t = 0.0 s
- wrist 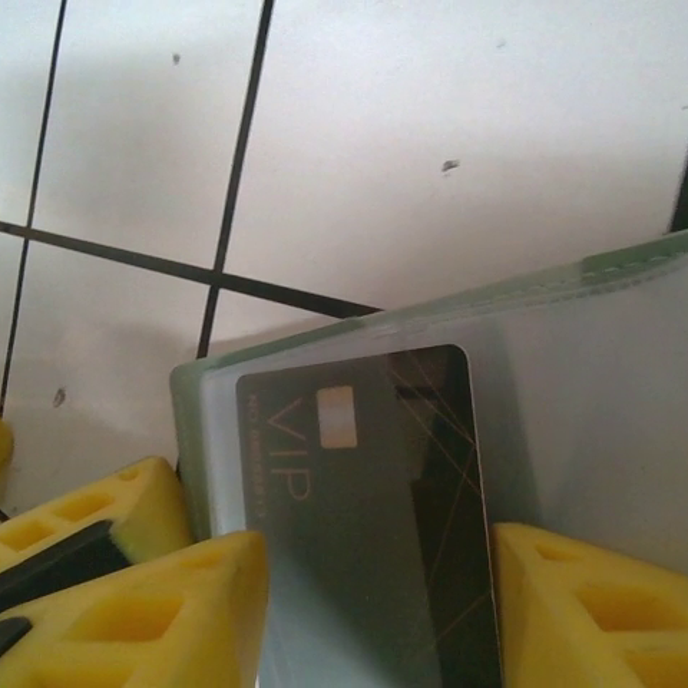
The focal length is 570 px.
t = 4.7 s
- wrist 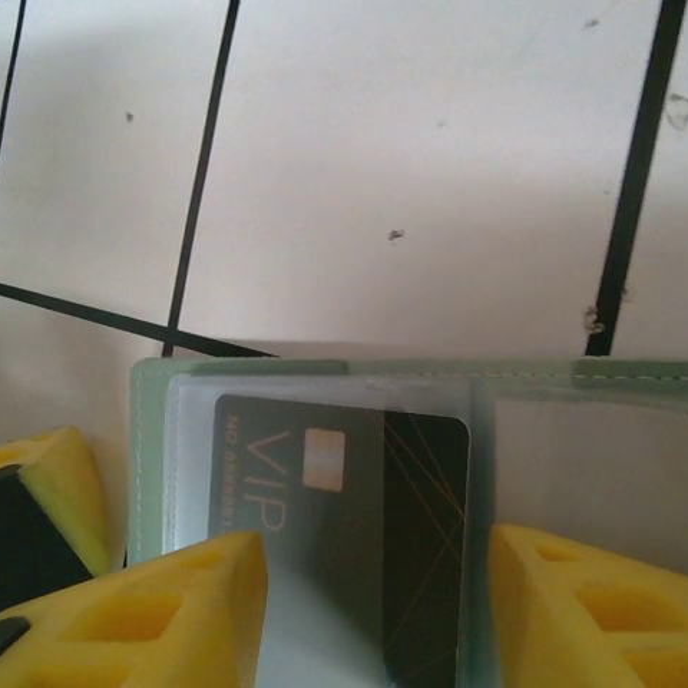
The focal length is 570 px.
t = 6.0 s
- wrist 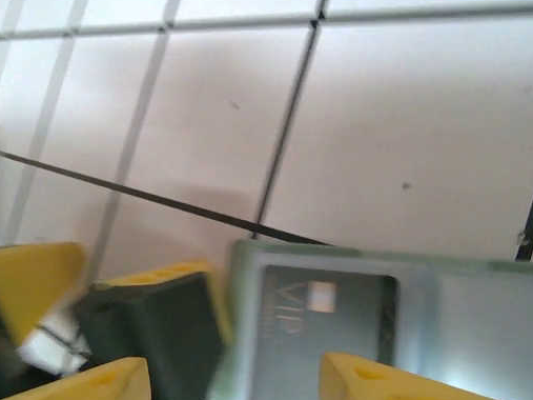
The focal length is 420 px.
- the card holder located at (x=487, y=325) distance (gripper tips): 10 cm
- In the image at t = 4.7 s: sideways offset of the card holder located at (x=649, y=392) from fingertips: Right 4 cm
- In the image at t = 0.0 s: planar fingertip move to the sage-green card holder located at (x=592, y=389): Right 3 cm, up 3 cm
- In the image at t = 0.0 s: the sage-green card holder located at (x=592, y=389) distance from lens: 9 cm
